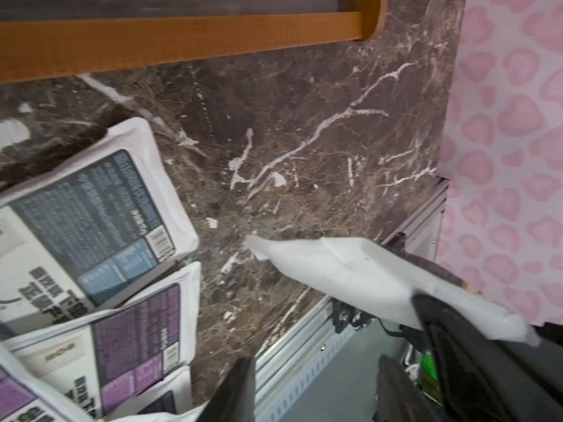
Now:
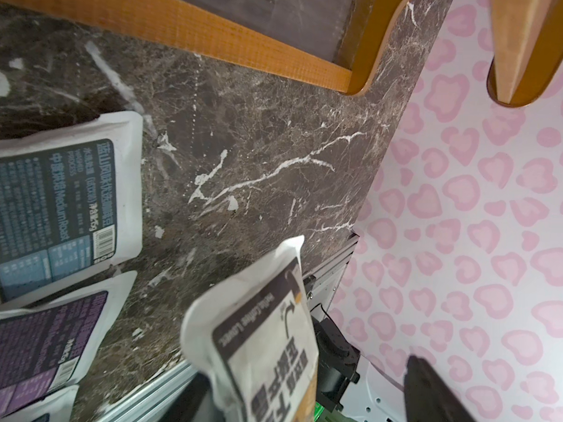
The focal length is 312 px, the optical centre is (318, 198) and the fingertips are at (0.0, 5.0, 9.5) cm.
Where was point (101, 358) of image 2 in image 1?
[203, 341]
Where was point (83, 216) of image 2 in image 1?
[130, 223]
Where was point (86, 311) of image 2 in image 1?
[166, 303]
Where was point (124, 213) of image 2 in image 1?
[168, 212]
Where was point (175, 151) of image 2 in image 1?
[197, 144]
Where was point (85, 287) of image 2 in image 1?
[157, 283]
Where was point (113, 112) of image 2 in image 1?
[119, 124]
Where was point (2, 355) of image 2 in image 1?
[109, 348]
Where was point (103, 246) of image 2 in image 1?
[161, 245]
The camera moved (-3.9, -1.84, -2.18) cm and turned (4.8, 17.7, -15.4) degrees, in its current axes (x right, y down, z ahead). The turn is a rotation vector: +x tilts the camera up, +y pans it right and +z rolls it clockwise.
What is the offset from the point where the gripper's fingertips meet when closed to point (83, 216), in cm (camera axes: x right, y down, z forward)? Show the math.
Match in image 1: (130, 223)
Lens distortion: small
Without the rotation = (130, 223) rotated by (-4.8, -17.7, 15.4) degrees = (-42, 179)
Shift in x = -42 - 83 = -125 px
Pixels from centre = -42 - 318 = -360 px
Depth = (focal length × move right - pixels from centre × move ahead) / shift = (312 × (-3.9) - (-360) × (-2.18)) / (-125) = (-1216.8 - 784.8) / (-125) = -2001.6 / (-125) = 16.0 cm
Right of the camera = (x - centre x) × depth / focal length = (83 - 318) × 16.0 / 312 = -12.1 cm
Down from the camera = (y - centre y) × depth / focal length = (216 - 198) × 16.0 / 312 = 0.9 cm
Offset = (right, down, depth) - fingertips = (-12.1, 0.9, 16.0) - (0.0, 5.0, 9.5) = (-12.1, -4.1, 6.5) cm
Between the fingers? no
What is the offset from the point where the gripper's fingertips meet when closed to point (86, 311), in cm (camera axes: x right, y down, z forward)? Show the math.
Match in image 1: (166, 303)
Lens distortion: small
Without the rotation = (166, 303) rotated by (-4.8, -17.7, 15.4) degrees = (-24, 292)
Shift in x = -24 - 86 = -110 px
Pixels from centre = -24 - 318 = -342 px
Depth = (focal length × move right - pixels from centre × move ahead) / shift = (312 × (-3.9) - (-342) × (-2.18)) / (-110) = (-1216.8 - 745.56) / (-110) = -1962.36 / (-110) = 17.8 cm
Right of the camera ≈ -13.2 cm
Down from the camera ≈ 6.1 cm
Offset = (right, down, depth) - fingertips = (-13.2, 6.1, 17.8) - (0.0, 5.0, 9.5) = (-13.2, 1.1, 8.3) cm
Between the fingers? no
